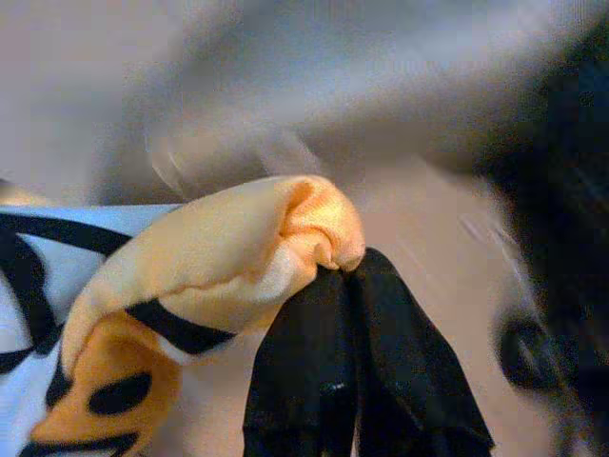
Distance of pixel (323, 327) from the lens?
6.6 cm

Depth of pixel (186, 266) from the viewer?
7.2 cm

How far off is pixel (379, 311) from whoever took this picture?
7.0 cm

Which of pixel (119, 387) and pixel (238, 233) is at the front, depth-wise?
pixel (238, 233)

